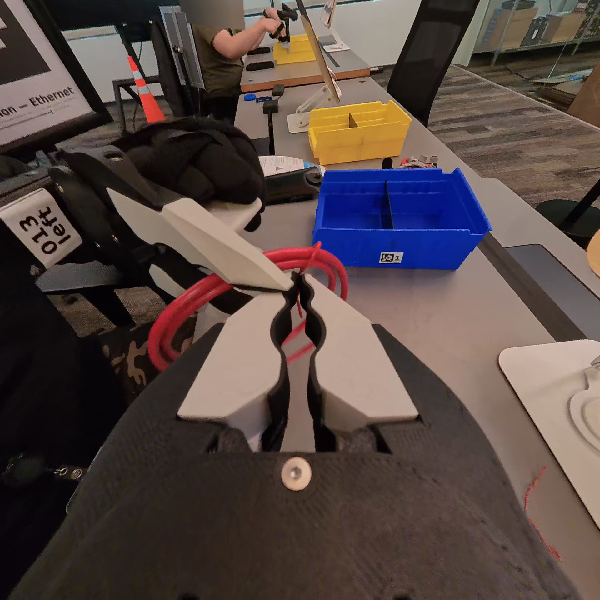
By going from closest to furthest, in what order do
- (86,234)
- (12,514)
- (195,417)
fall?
(195,417), (86,234), (12,514)

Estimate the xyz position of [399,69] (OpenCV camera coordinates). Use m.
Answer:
(0.547, -1.263, 1.378)

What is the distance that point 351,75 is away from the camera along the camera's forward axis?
4.742 ft

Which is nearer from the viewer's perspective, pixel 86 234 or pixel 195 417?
pixel 195 417

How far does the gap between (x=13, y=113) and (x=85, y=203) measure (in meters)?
0.55

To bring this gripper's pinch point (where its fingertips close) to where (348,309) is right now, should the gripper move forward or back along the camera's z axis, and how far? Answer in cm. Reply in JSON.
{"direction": "back", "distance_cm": 4.9}

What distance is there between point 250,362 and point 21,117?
68.9 cm

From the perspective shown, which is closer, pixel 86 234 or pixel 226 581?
pixel 226 581

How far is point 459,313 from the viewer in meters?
0.43

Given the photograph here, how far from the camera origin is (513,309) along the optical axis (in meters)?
0.42

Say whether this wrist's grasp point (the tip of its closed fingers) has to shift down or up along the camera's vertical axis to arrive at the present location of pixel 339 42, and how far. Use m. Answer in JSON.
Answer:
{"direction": "up", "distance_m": 1.840}

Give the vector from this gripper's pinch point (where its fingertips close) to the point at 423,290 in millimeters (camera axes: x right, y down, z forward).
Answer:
(228, -3, 314)

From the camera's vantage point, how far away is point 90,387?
1.098 feet

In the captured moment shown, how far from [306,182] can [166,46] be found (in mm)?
1831

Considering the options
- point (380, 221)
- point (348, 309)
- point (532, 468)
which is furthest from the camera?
point (380, 221)

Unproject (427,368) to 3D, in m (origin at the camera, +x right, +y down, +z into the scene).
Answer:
(0.039, 0.021, 0.077)

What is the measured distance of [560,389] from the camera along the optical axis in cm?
33.8

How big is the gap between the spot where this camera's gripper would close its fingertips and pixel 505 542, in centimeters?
12.8

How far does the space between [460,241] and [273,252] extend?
413 millimetres

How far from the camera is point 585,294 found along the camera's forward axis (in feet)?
1.41

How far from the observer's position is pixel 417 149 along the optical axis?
0.85 metres

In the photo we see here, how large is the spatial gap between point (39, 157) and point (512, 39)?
5.63 metres

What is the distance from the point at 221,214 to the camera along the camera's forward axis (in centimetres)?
13.5

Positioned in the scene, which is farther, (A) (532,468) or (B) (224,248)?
(A) (532,468)

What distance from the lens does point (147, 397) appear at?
0.223 ft

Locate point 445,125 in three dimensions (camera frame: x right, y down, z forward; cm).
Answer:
(149.2, -178.7, 257.7)

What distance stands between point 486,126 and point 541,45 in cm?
259.4
